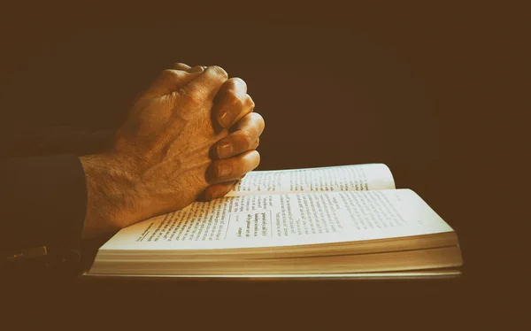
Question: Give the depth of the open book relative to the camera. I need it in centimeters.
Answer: 38.3

